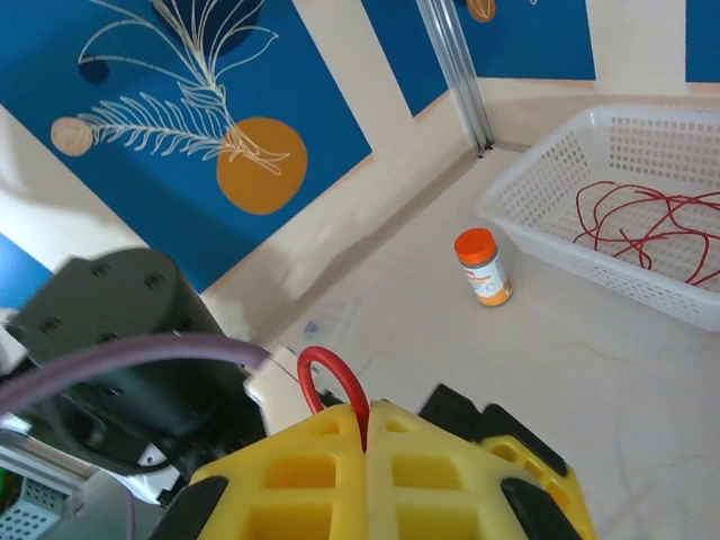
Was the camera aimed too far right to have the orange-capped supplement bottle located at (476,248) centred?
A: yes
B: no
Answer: B: no
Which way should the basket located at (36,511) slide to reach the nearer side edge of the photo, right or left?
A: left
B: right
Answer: A: left
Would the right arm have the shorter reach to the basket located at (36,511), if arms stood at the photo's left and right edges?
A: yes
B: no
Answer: B: no
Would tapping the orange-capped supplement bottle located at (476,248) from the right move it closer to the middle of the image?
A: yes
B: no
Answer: A: yes
